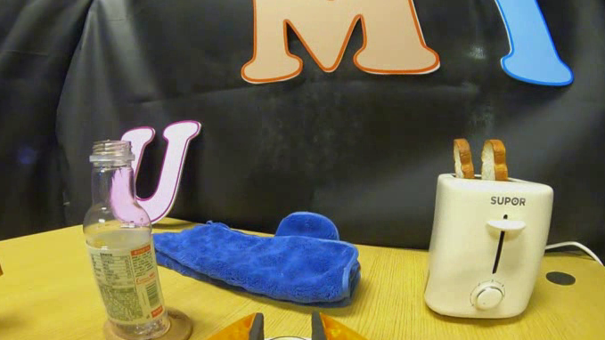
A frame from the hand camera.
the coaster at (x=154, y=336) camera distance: 20 cm
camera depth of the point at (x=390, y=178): 52 cm
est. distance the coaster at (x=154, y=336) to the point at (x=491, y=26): 73 cm
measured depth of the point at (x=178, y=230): 61 cm
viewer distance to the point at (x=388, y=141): 51 cm
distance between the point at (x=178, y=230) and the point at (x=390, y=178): 48 cm
